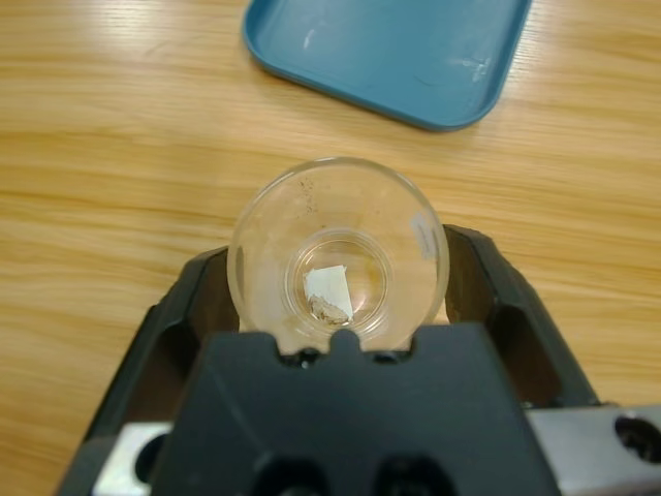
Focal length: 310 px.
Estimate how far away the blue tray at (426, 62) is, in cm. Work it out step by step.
Physical size ≈ 15.8 cm
Edge pixels: (261, 65), (509, 65)
Size in the image = 509 − 261 = 248 px
Depth = focal length × physical size ÷ size in the image = 310 × 15.8 ÷ 248 = 19.8 cm
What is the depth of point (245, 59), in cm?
20.7
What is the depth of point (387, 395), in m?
0.05
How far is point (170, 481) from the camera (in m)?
0.04
